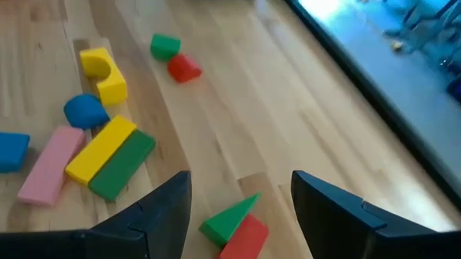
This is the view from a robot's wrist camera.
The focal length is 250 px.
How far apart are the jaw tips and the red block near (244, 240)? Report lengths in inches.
About 5.3 inches.
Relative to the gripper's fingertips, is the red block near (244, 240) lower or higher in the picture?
Lower.
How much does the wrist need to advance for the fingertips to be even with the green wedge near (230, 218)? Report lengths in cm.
About 8.6 centimeters.
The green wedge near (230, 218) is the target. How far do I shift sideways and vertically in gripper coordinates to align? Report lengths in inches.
Left 0.1 inches, down 3.5 inches.
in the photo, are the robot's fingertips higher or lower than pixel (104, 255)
Higher.
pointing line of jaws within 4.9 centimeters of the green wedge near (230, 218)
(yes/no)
No.
